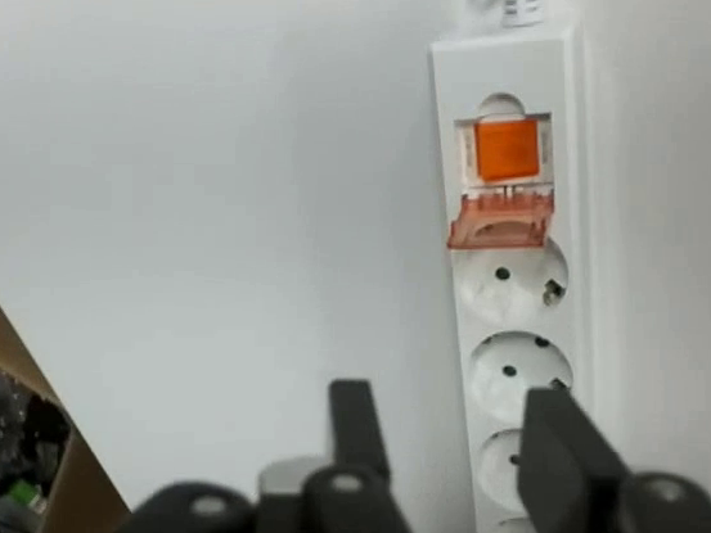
Of the spot at pixel (41, 161) and the spot at pixel (502, 150), the shallower in depth is the spot at pixel (502, 150).
Comparing the spot at pixel (521, 379) with the spot at pixel (99, 213), the nearer to the camera is the spot at pixel (521, 379).
Relative to the camera, the spot at pixel (639, 269) sits at a depth of 37.8 centimetres.
distance from the spot at pixel (199, 153) to the spot at pixel (41, 161) is roughly 8.3 centimetres
The camera depth at the spot at pixel (257, 76) is 39.5 centimetres.
The estimated depth of the spot at pixel (199, 153) from the camera is 41.6 centimetres.
